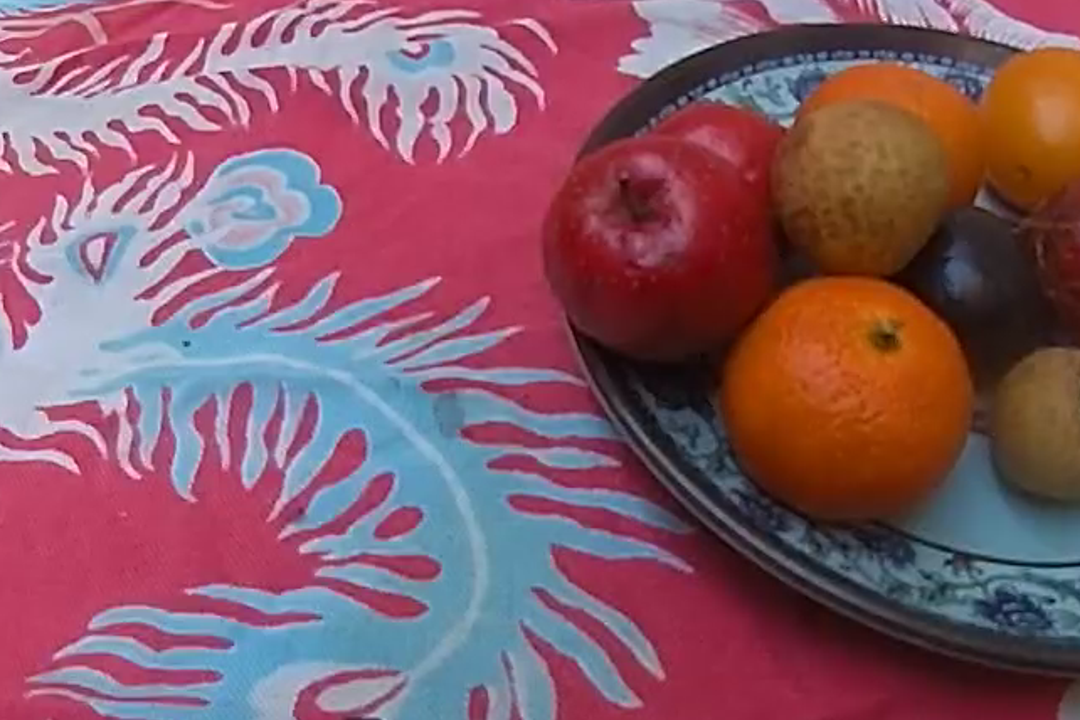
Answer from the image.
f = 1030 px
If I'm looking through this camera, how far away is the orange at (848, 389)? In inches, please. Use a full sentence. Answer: Relative to the camera, the orange at (848, 389) sits at a depth of 5.0 in.
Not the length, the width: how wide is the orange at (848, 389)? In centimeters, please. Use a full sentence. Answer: The estimated width of the orange at (848, 389) is 3.3 cm.
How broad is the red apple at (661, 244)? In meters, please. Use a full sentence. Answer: To grasp the red apple at (661, 244), the gripper must open about 0.031 m.
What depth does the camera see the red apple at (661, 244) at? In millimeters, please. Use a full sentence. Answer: From where the picture was taken, the red apple at (661, 244) is about 128 mm away.
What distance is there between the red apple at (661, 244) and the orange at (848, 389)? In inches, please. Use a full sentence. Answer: Going straight from the red apple at (661, 244) to the orange at (848, 389) covers 1.2 in.
